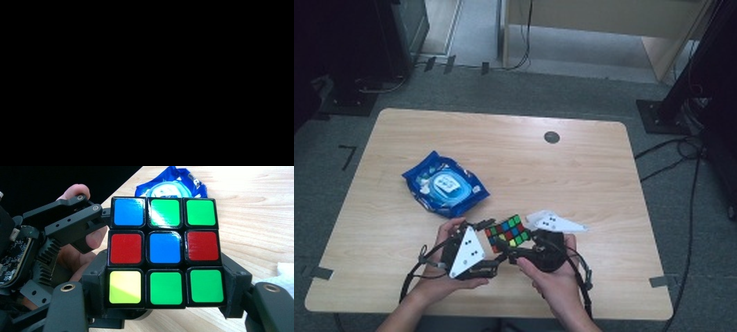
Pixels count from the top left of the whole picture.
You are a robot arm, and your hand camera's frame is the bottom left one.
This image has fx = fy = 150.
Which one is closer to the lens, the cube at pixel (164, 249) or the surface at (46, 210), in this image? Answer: cube at pixel (164, 249)
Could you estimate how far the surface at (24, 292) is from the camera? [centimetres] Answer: 9.6
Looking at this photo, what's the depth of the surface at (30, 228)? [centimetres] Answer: 11.3
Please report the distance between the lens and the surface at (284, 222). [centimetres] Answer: 19.9
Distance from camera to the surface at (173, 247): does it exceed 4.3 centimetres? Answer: yes
